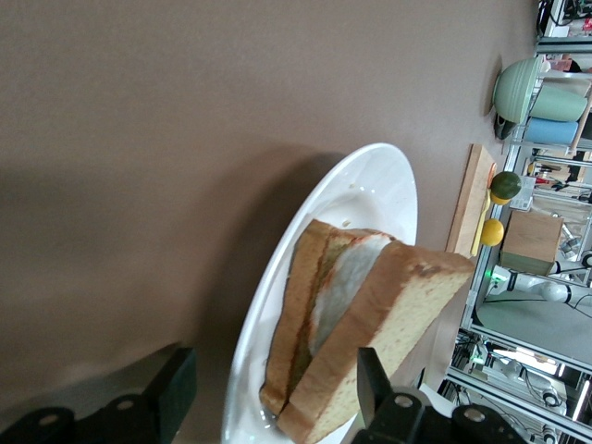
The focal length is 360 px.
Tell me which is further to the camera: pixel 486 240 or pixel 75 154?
pixel 486 240

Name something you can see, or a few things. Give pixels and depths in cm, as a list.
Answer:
- round white plate (370, 185): 22.3 cm

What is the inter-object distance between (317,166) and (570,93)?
97.1 cm

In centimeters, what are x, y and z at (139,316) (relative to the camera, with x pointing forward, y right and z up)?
(12.7, -5.7, -3.2)

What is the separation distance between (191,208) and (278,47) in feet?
0.262

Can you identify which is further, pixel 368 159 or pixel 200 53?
pixel 368 159

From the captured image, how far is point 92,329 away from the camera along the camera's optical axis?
0.374 ft

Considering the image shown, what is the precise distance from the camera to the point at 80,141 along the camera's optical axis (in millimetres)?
98

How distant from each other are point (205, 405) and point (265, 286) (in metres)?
0.077

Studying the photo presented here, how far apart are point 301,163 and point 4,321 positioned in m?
0.136

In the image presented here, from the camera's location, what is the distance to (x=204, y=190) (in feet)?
0.455

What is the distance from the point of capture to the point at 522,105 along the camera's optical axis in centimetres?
63.4

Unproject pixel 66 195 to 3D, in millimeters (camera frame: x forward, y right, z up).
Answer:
(98, -64, 8)

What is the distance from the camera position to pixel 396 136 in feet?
0.969

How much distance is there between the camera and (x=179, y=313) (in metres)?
0.143

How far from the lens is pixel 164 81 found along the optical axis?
0.374 feet

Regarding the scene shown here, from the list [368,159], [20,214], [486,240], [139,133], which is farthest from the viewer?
[486,240]

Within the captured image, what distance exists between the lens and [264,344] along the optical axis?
0.186 meters
